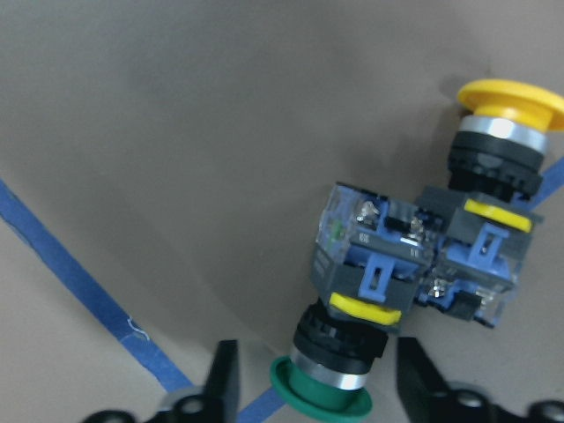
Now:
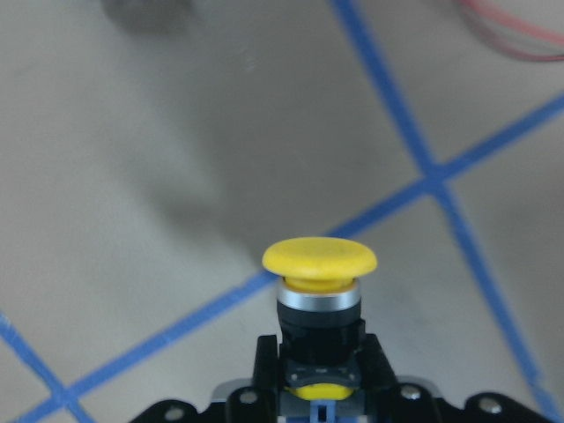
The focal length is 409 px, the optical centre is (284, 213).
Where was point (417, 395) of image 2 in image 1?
on the gripper
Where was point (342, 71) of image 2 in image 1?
out of view
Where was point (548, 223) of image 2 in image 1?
out of view
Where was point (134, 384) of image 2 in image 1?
hidden
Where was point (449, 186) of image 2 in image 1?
out of view
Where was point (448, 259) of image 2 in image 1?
out of view
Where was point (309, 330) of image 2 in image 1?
moved
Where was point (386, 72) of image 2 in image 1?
out of view
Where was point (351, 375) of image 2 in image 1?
on the gripper
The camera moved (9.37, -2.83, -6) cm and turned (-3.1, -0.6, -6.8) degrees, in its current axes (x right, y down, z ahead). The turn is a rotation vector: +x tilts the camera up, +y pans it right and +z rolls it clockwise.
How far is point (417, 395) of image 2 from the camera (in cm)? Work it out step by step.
In image 1: it moves with the camera, so can't triangulate
Estimated depth ≈ 10.8 cm
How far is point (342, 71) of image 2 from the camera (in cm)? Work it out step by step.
In image 1: out of view, so can't triangulate
Estimated depth ≈ 20.5 cm
